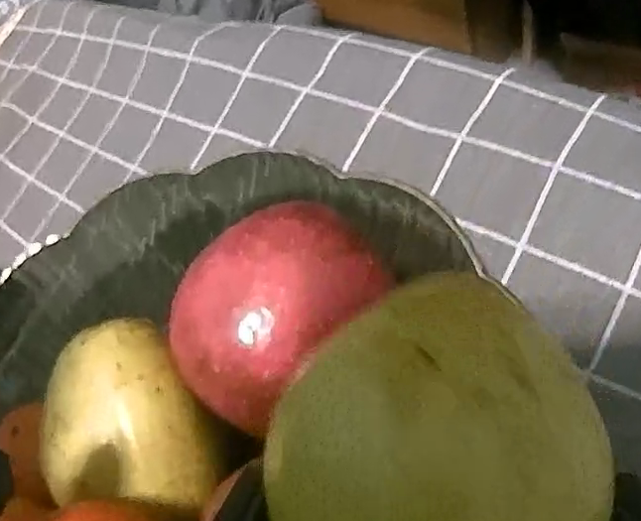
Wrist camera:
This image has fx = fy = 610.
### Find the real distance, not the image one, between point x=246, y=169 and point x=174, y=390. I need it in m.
roughly 0.083m

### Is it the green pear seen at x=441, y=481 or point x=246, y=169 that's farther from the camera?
point x=246, y=169

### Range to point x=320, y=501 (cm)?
roughly 7.6cm

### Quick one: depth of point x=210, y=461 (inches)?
roughly 6.5in

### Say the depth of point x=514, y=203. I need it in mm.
roughly 210mm

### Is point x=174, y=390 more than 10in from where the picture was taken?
no

